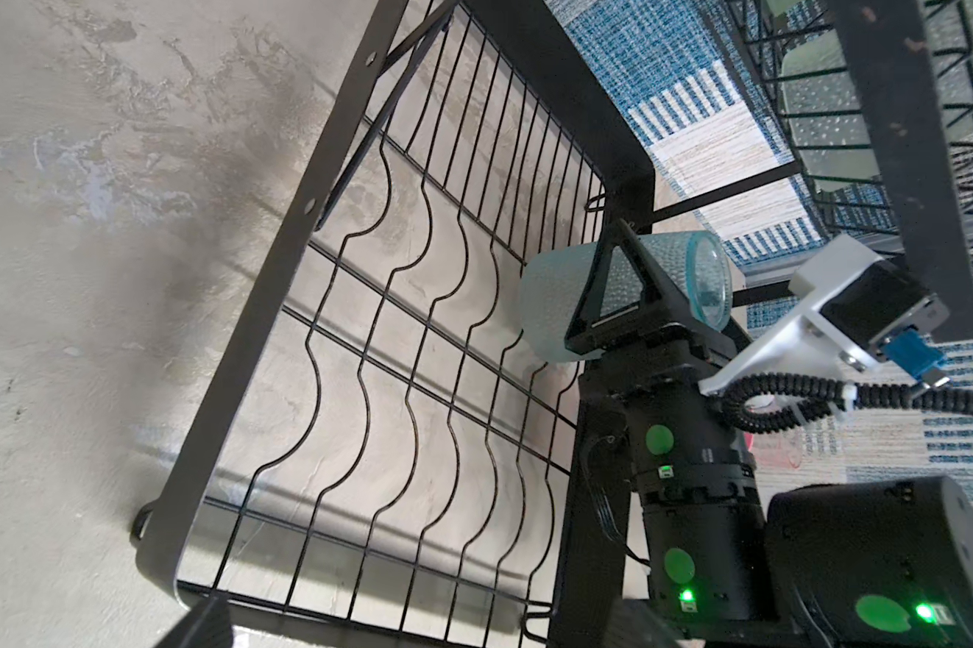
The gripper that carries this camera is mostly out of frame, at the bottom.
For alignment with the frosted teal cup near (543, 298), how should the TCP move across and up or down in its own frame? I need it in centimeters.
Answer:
Go 9.0 centimeters to the right and 4.0 centimeters down.
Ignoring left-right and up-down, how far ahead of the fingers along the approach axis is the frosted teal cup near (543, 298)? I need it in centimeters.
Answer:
Around 25.7 centimeters forward.
